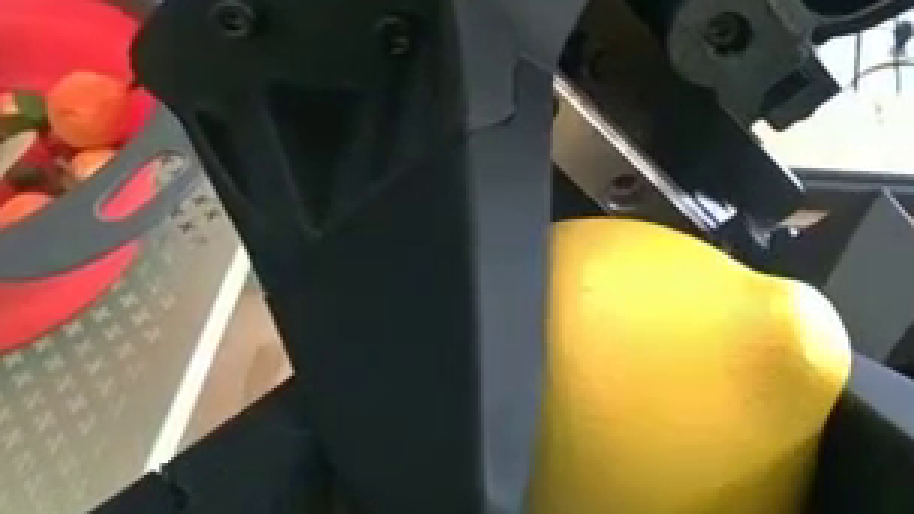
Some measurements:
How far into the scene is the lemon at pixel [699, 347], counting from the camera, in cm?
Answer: 8.4 centimetres
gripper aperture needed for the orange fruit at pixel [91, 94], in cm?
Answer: 3.1 centimetres
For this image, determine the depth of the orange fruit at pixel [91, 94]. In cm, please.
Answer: 38.1 centimetres
